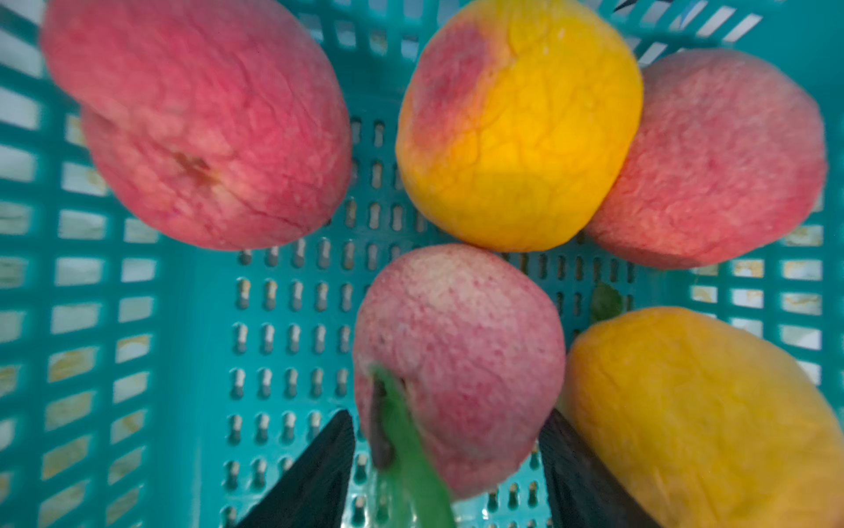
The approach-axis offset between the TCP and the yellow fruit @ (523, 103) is 1.2 cm.
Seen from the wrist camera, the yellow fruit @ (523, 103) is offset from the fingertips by 1.8 cm right.
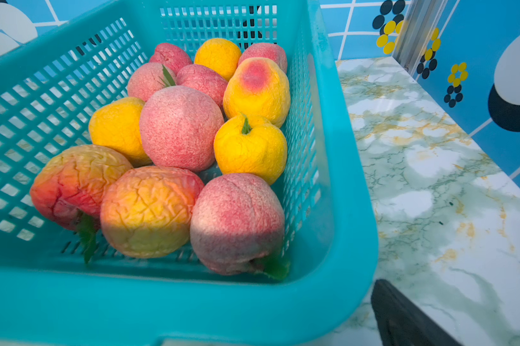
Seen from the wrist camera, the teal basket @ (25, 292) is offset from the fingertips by 7.2 cm left.
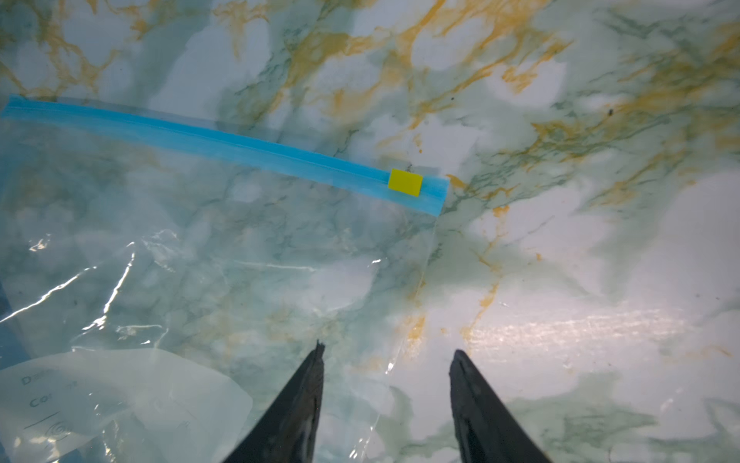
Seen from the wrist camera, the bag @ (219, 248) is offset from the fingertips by 9.2 cm left.
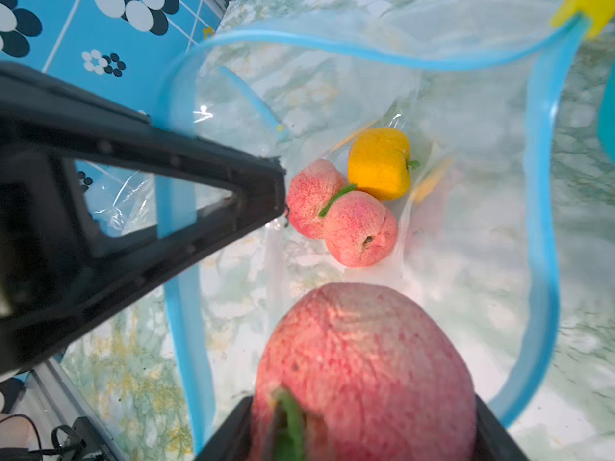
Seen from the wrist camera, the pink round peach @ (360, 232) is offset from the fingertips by 0.9 cm right.
